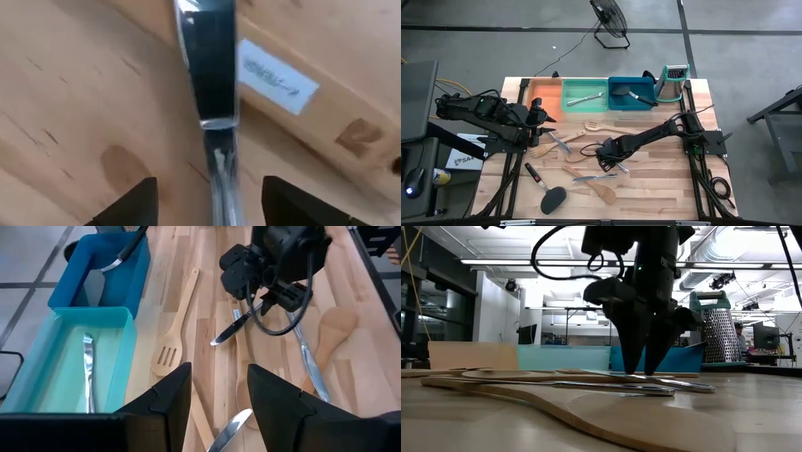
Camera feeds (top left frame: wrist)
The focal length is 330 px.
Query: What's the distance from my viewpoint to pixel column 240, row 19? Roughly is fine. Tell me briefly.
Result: Measured from the camera, pixel column 240, row 19 is 0.11 metres away.
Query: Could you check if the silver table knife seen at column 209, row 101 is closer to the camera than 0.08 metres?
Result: Nope
